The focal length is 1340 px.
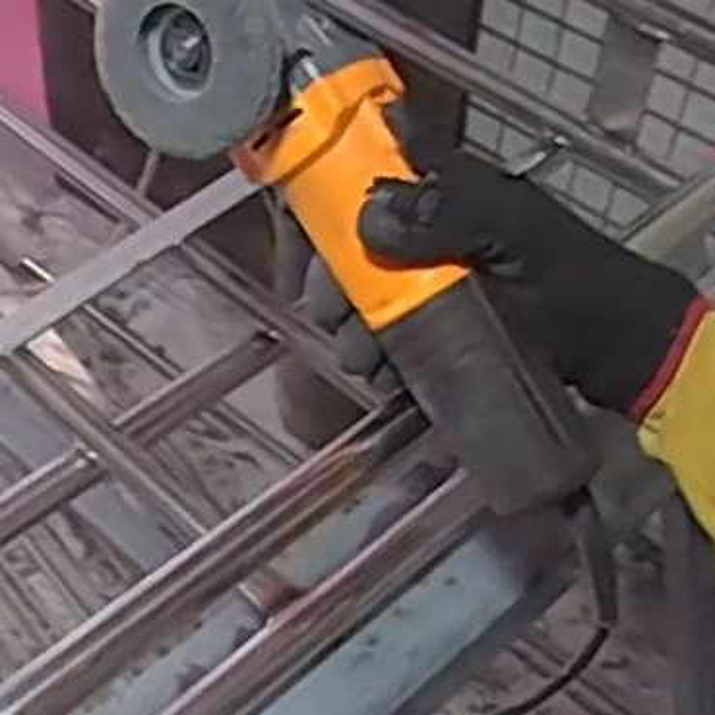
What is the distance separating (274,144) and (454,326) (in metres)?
0.108

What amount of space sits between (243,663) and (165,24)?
0.318 metres

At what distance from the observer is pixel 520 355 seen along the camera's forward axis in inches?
22.67

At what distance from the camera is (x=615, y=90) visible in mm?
1024

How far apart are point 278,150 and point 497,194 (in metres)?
0.093

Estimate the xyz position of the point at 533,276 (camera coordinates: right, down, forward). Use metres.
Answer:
(0.073, -0.034, 0.565)

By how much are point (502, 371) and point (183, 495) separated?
0.753 feet

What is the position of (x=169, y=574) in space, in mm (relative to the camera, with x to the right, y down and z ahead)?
(-77, 89, 545)

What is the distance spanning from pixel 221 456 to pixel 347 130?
5.075ft

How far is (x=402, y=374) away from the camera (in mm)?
587

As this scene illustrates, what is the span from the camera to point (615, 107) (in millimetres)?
1037

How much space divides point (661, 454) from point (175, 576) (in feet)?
0.707

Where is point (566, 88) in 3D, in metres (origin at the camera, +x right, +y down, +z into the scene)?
(0.252, -0.328, 1.651)

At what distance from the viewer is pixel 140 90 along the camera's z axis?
54.9 cm

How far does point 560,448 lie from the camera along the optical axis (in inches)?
22.32

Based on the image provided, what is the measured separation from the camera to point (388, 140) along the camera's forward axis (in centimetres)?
56.3

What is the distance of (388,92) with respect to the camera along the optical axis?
572mm

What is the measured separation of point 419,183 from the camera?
561 millimetres
